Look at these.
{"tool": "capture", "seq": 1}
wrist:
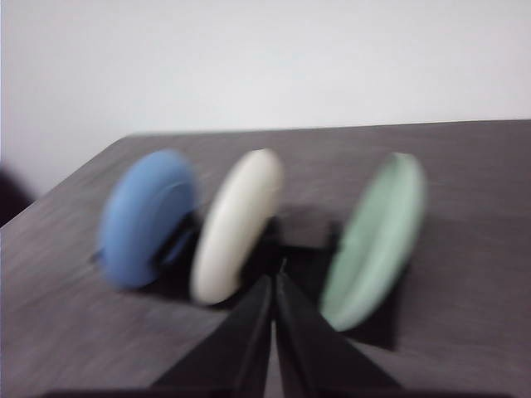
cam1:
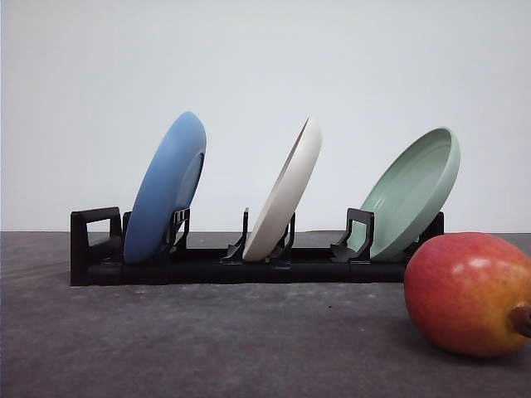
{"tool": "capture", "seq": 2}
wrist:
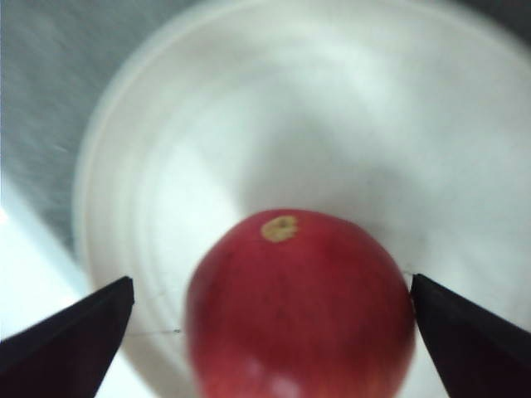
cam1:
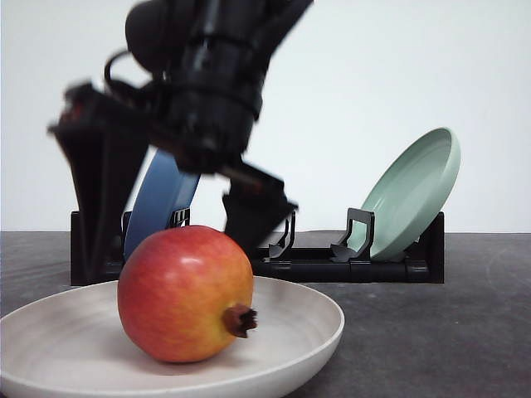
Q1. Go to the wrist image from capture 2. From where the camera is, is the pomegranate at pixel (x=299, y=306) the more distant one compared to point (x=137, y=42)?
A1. no

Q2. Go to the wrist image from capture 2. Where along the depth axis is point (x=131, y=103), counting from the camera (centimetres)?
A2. Close to 14.8 centimeters.

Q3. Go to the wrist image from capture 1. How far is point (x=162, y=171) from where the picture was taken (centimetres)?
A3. 48.0 centimeters or so.

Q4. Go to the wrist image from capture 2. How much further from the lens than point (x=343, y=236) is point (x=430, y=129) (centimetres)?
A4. Something like 2.4 centimeters.

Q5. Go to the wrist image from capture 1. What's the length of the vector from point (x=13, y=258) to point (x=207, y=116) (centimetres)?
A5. It's about 51.9 centimeters.

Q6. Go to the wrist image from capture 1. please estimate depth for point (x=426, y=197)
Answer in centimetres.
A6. I'd estimate 55.3 centimeters.

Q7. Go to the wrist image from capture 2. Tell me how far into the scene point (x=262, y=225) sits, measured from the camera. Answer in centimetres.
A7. I'd estimate 12.1 centimeters.

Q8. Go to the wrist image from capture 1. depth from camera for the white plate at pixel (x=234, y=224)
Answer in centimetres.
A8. The depth is 37.4 centimeters.

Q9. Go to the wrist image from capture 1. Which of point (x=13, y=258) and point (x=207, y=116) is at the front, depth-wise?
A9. That's point (x=13, y=258).

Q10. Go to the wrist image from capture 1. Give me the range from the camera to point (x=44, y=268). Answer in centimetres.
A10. I'd estimate 68.1 centimeters.

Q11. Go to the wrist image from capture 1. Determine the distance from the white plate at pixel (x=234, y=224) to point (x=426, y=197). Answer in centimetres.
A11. About 32.0 centimeters apart.

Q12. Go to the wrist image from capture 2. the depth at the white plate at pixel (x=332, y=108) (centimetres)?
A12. 14.7 centimeters, roughly.

